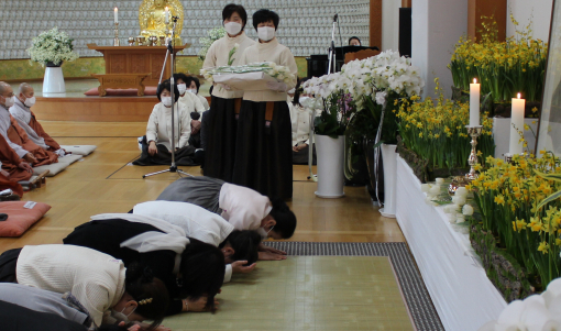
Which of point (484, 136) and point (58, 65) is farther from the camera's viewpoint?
point (58, 65)

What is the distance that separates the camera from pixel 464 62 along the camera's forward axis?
4.91 m

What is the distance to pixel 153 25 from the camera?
1421 centimetres

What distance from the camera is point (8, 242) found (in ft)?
17.0

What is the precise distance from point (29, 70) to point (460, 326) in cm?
1322

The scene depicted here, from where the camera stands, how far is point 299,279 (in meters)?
4.33

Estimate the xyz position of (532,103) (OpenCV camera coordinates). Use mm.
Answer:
(1268, -308, 4289)

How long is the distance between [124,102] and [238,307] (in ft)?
27.0

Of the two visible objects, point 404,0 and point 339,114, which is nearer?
point 339,114

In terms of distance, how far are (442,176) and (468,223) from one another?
3.54 feet

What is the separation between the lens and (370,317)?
3747 millimetres

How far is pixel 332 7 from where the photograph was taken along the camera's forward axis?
14.0 meters

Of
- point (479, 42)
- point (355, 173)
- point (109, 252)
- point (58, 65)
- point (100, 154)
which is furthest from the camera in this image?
point (58, 65)

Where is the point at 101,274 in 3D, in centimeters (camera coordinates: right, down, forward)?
(-63, 38, 290)

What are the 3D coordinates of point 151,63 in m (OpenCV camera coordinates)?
(-1.94, -1.53, 12.45)

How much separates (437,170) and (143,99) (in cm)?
781

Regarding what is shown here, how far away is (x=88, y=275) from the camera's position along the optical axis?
2879mm

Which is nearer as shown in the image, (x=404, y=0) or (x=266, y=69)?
(x=266, y=69)

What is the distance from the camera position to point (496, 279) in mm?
2635

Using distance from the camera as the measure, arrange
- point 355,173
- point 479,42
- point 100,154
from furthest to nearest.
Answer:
point 100,154, point 355,173, point 479,42

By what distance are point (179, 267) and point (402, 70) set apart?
2732 millimetres

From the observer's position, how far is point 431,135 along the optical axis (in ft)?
14.7

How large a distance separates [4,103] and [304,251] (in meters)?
4.31
